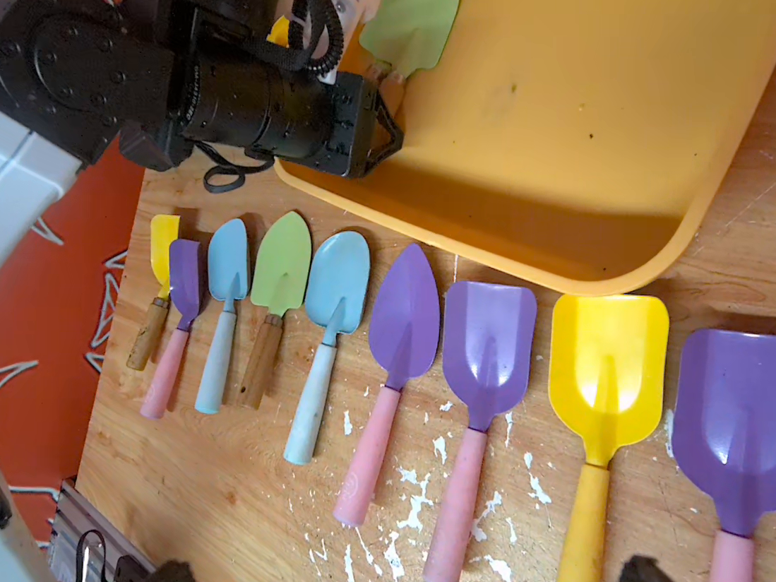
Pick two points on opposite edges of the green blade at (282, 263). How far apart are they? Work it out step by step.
Physical size ≈ 10.3 cm
Endpoints: (273, 314), (292, 212)
Size in the image = √((292 − 273)² + (314 − 212)²) = 104 px
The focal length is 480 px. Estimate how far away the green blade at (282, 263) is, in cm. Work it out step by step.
Distance from the camera = focal length × physical size ÷ size in the image = 480 × 10.3 ÷ 104 = 47.5 cm
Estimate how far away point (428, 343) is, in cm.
38.3
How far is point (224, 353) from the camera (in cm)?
52.0
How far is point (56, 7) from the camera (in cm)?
22.0
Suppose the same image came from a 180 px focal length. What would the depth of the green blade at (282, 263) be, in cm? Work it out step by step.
Distance from the camera = focal length × physical size ÷ size in the image = 180 × 10.3 ÷ 104 = 17.8 cm
